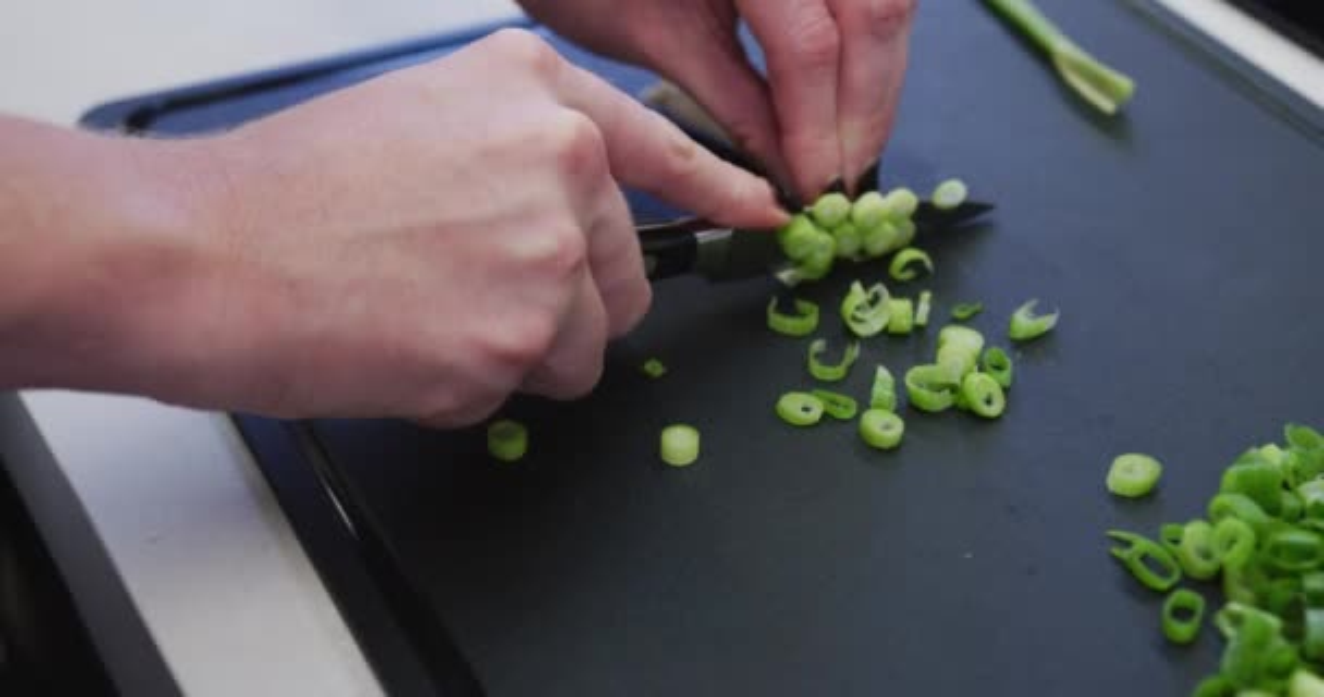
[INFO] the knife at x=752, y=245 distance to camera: 78.8 centimeters
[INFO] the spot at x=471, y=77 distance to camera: 67.6 centimeters
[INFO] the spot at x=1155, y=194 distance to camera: 85.6 centimeters
